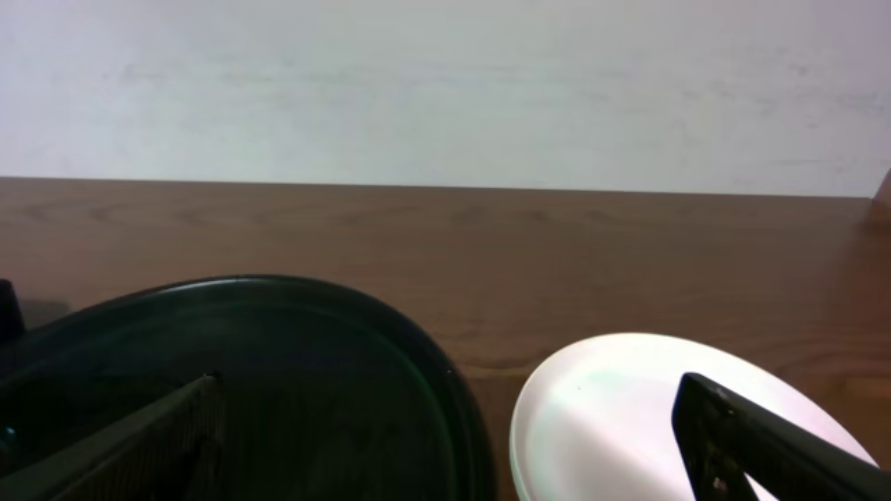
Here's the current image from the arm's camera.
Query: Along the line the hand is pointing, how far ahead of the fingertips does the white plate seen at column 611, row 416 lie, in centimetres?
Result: 15 cm
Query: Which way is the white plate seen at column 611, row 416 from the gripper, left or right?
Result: Right
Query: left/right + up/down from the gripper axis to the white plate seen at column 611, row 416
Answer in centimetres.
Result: Right: 11 cm, then down: 15 cm
